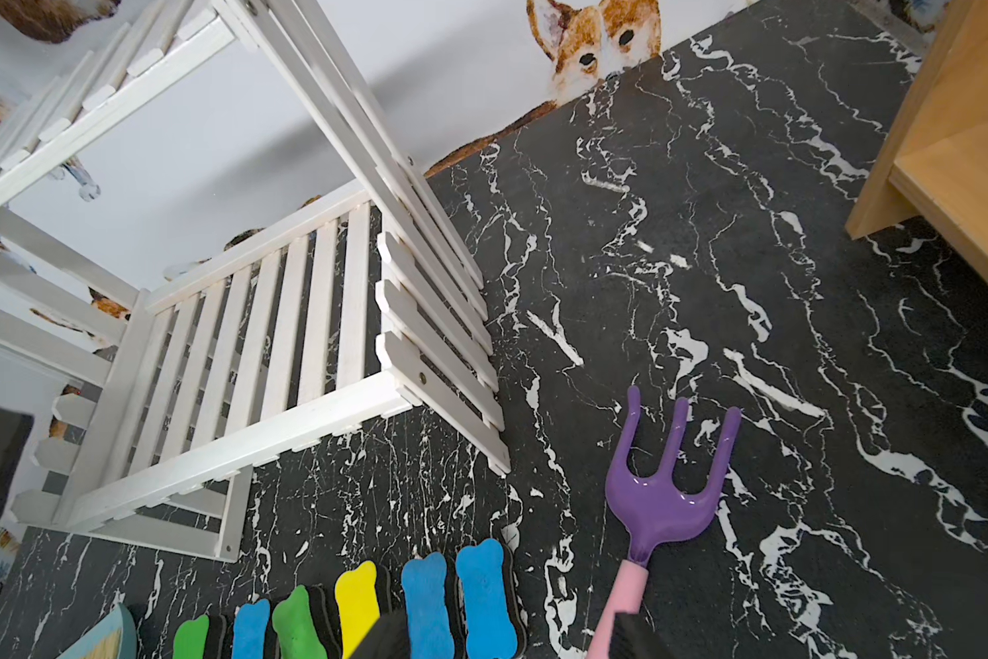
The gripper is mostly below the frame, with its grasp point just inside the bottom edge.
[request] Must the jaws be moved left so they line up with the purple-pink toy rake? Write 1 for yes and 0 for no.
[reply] 0
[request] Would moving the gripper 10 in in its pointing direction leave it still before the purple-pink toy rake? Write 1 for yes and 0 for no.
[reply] 0
